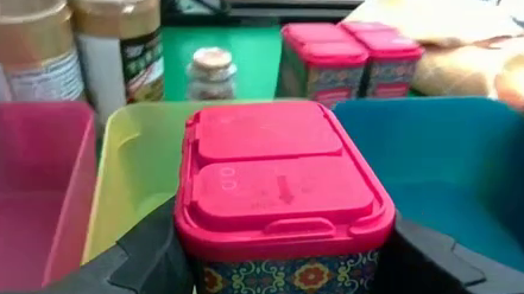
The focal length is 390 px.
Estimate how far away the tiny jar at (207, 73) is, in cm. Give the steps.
True size ~ 3.7 cm
Opposite edges: (188, 73), (235, 73)
Apparent size = 235 - 188 = 47 px
Distance = focal length * true size / apparent size = 390 * 3.7 / 47 = 30.7 cm
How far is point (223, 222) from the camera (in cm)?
7.7
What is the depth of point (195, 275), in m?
0.083
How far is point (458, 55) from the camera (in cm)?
36.8
